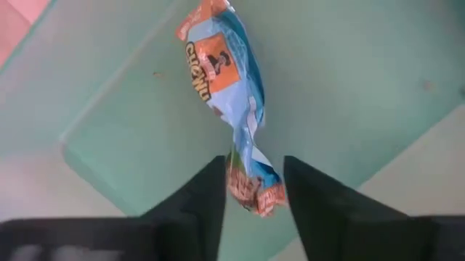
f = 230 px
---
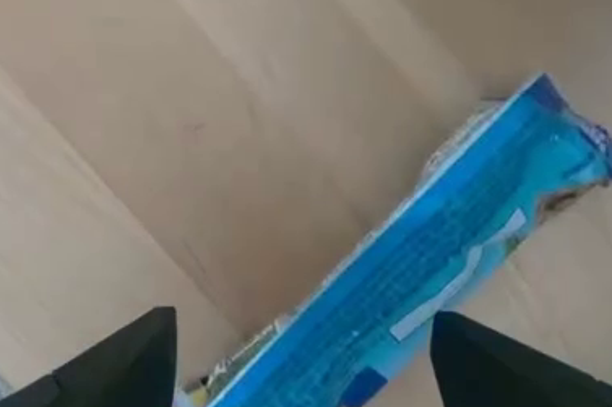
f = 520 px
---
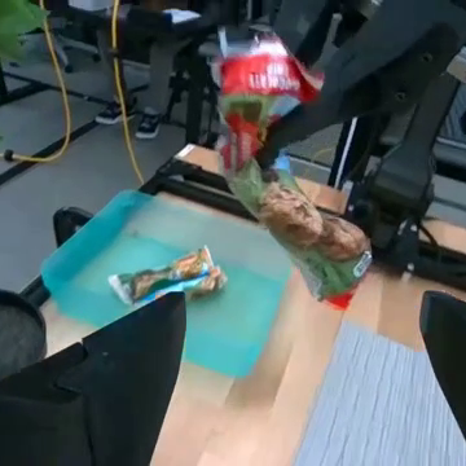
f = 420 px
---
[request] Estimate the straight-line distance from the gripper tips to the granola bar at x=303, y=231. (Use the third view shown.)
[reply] roughly 60mm
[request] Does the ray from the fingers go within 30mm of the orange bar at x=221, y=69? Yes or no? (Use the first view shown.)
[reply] no
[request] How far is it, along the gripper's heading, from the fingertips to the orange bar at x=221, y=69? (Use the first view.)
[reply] roughly 21mm
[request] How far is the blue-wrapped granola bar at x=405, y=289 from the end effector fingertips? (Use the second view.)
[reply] roughly 24mm
